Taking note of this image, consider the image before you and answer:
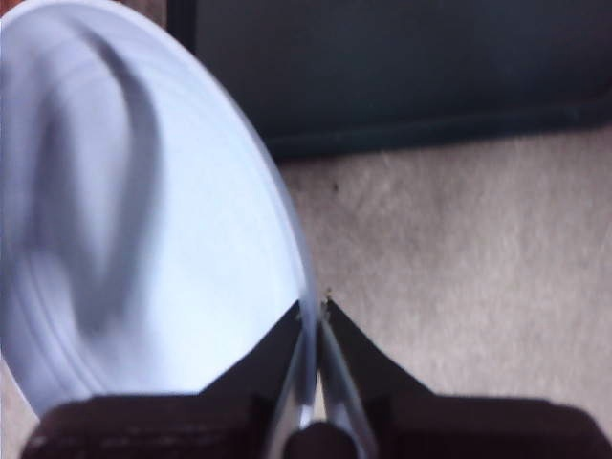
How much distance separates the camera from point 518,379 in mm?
198

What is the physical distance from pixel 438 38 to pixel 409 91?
1.07 inches

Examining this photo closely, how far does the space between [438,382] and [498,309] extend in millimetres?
48

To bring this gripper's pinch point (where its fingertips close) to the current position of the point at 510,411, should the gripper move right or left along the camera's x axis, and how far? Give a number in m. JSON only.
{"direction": "right", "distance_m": 0.025}

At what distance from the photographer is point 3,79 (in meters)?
0.172

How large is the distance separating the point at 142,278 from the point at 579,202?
19.1 cm

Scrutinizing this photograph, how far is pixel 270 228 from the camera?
139 millimetres

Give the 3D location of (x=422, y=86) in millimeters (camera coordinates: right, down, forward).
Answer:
(54, -70, 215)

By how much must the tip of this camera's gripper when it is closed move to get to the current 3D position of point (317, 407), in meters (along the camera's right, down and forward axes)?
(0.001, 0.065, 0.104)

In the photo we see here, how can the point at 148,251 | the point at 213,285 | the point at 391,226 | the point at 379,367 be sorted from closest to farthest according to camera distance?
the point at 379,367 < the point at 213,285 < the point at 148,251 < the point at 391,226

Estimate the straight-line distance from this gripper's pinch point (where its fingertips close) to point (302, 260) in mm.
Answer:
23

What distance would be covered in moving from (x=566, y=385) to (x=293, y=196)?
0.164 meters

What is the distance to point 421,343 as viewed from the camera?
0.219 meters

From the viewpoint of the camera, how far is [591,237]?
0.184 meters

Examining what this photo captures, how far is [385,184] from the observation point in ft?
0.745

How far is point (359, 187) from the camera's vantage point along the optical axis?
0.234 meters

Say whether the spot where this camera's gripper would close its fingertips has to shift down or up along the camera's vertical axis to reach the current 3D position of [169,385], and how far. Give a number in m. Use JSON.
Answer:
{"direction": "down", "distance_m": 0.038}

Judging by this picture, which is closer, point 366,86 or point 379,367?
point 379,367

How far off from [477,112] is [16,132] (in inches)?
8.18

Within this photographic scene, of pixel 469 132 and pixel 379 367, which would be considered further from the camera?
pixel 469 132

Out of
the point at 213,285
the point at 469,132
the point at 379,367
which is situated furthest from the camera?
the point at 469,132

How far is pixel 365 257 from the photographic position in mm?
233

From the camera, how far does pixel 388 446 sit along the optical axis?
0.201 feet

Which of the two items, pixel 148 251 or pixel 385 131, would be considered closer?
pixel 148 251

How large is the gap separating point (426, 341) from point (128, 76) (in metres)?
0.178

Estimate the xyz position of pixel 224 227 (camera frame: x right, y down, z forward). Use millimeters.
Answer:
(-32, 0, 152)

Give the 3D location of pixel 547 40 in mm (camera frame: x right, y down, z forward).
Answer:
(102, -82, 189)
